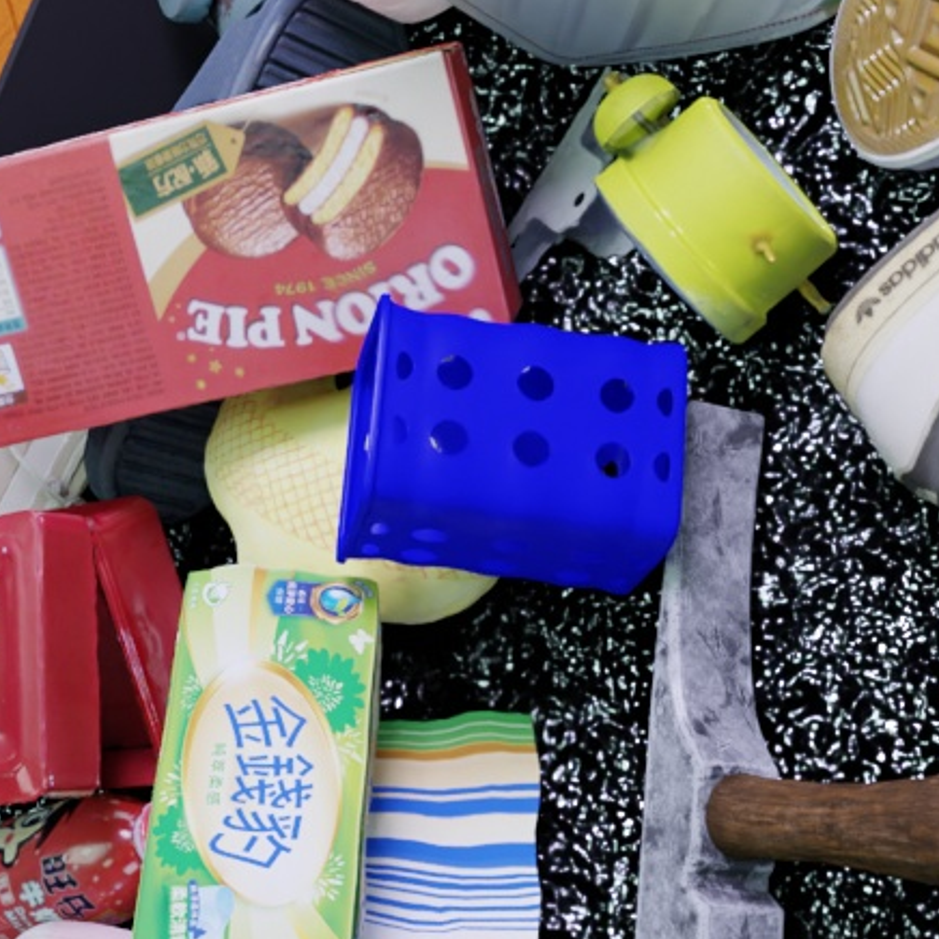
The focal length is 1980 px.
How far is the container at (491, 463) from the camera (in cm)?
72.9
